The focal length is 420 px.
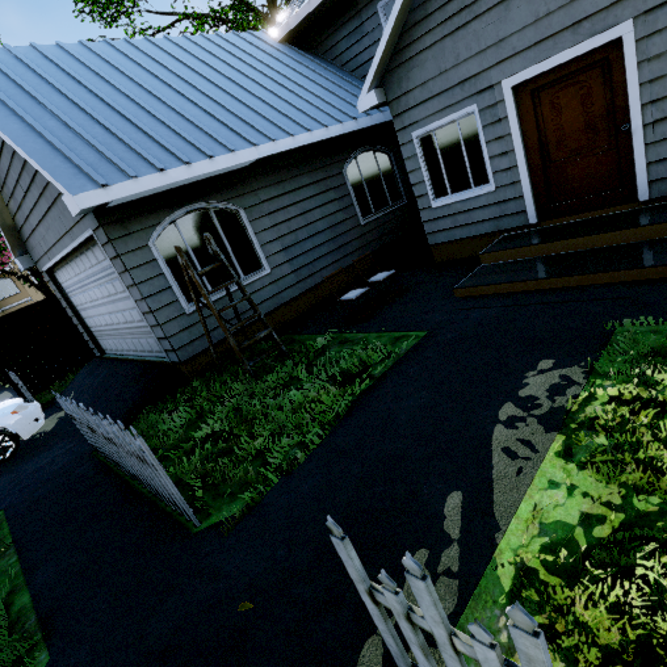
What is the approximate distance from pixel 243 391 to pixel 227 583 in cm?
351

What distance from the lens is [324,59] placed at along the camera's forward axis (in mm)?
12098

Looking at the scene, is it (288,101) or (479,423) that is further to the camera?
(288,101)

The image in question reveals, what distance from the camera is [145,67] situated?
937 centimetres

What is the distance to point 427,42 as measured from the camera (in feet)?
23.5

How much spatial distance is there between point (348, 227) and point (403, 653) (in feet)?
30.9

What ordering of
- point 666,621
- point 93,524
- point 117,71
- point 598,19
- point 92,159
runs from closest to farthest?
point 666,621 < point 93,524 < point 598,19 < point 92,159 < point 117,71

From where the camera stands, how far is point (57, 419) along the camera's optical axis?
9.72 metres

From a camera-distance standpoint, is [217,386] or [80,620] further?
[217,386]

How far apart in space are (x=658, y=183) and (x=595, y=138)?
3.60 feet

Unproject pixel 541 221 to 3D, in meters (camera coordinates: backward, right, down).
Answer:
(-7.15, 3.59, -1.90)

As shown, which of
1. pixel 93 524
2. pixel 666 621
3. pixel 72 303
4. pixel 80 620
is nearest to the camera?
pixel 666 621

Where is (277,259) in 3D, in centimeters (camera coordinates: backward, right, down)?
(-903, -114, -151)

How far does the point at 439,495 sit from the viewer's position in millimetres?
2986

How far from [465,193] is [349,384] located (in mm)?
4733

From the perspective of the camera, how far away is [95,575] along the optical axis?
3840 millimetres

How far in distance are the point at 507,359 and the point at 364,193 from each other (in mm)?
7608

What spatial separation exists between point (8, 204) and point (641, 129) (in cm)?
1241

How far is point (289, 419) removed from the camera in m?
4.75

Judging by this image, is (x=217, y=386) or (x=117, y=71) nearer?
(x=217, y=386)

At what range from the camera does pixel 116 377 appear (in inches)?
354

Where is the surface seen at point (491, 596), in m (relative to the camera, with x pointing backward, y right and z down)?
(-2.19, 0.88, 1.47)

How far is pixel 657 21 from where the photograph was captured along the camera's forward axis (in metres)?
5.17
